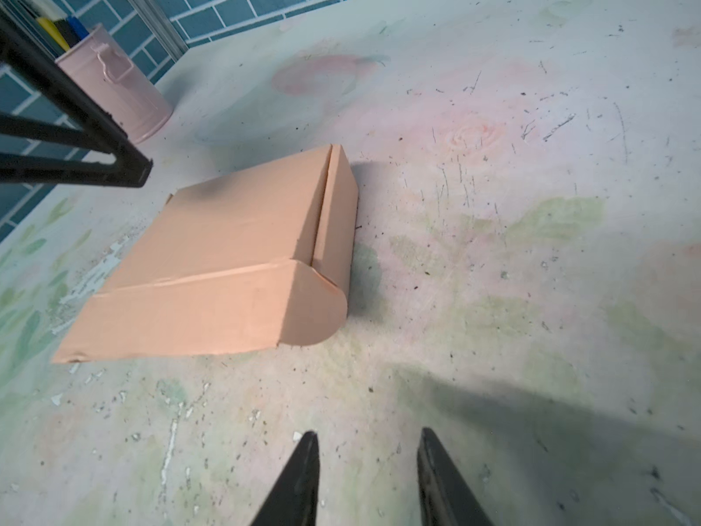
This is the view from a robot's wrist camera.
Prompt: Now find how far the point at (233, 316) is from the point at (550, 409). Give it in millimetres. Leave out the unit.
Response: 141

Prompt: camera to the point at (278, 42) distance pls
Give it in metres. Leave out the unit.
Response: 0.493

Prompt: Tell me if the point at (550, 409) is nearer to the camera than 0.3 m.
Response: yes

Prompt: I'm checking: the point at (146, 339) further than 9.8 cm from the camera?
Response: yes

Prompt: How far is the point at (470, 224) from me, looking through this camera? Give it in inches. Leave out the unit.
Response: 7.2

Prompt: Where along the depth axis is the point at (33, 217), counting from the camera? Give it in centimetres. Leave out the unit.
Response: 49.1

